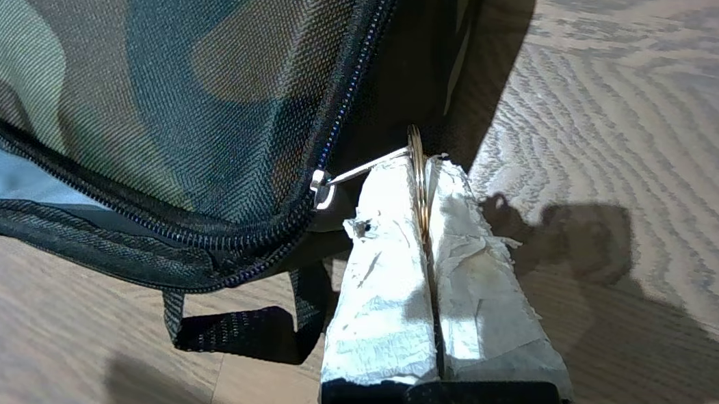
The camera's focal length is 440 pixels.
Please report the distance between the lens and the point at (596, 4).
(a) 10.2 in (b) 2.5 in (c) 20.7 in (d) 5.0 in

a

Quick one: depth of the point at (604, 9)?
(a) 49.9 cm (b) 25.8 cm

b

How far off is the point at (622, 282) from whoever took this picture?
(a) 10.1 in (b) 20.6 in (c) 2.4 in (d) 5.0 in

a

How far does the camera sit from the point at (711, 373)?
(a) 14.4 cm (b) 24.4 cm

b

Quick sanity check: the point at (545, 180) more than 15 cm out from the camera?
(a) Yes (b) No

a

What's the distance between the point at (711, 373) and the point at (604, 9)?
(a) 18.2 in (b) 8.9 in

b

